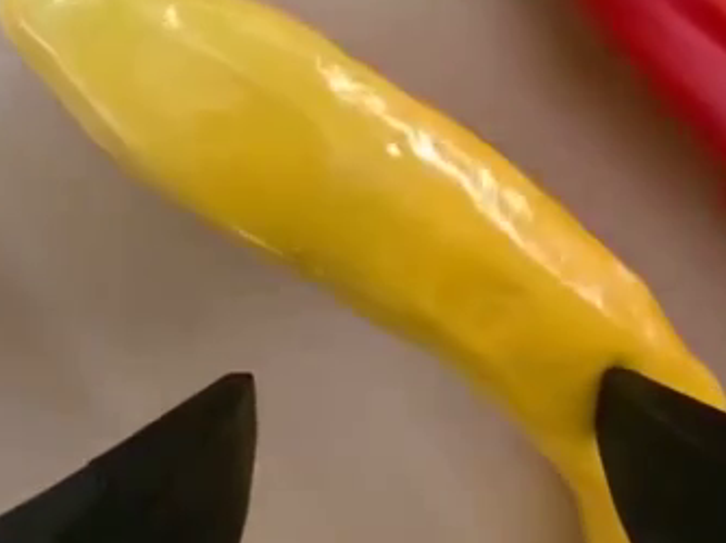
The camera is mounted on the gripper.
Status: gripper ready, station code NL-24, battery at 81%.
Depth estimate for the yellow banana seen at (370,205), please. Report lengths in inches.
~4.3 inches
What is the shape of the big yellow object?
long and slightly curved
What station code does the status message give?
The station code is NL-24.
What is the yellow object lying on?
a plain greyish-beige surface
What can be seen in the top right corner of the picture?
part of a shiny red object
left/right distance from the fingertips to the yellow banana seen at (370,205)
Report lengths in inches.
left: 0.4 inches
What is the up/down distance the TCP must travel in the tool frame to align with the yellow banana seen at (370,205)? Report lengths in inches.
up: 1.2 inches
